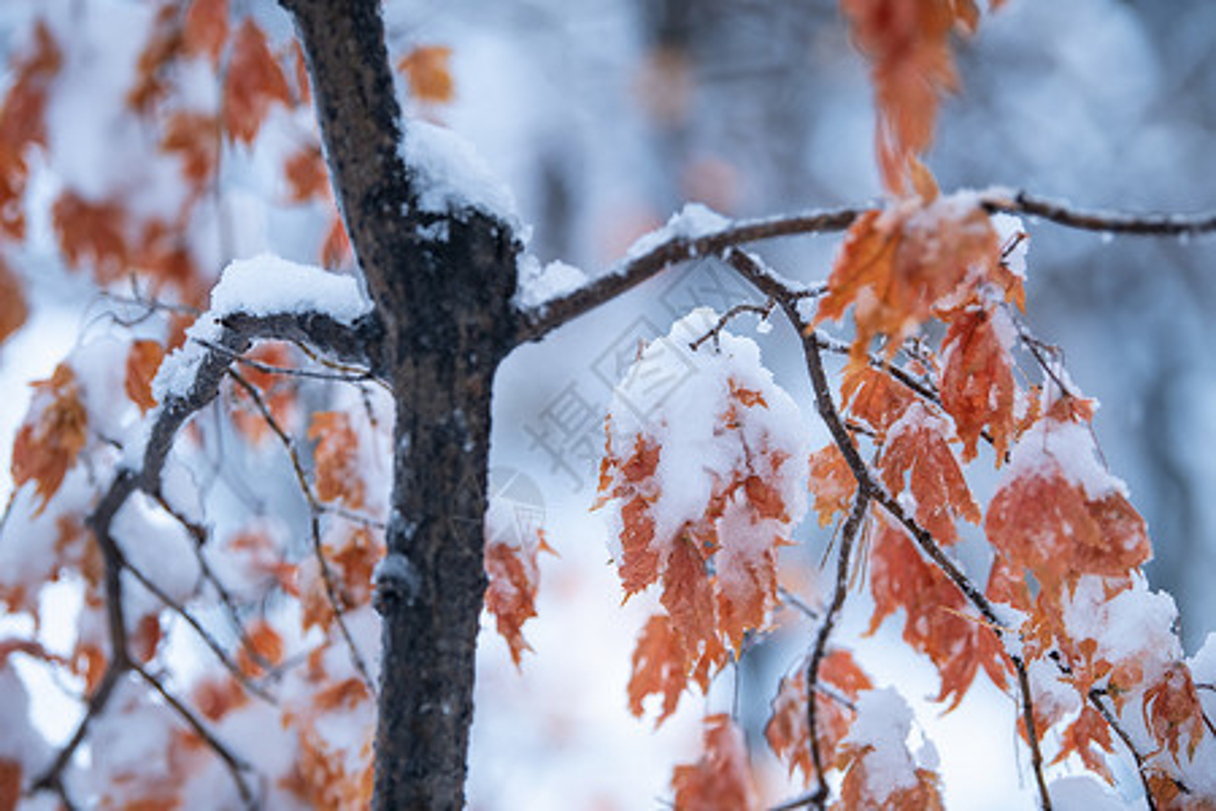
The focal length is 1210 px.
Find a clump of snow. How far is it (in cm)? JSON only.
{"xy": [698, 420], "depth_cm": 47.6}
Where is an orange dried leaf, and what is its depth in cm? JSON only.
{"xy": [930, 615], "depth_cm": 55.4}
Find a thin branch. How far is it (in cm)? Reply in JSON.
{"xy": [671, 258], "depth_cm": 42.0}
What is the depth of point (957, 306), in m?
0.451
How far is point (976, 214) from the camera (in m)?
0.377
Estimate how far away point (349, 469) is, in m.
0.691
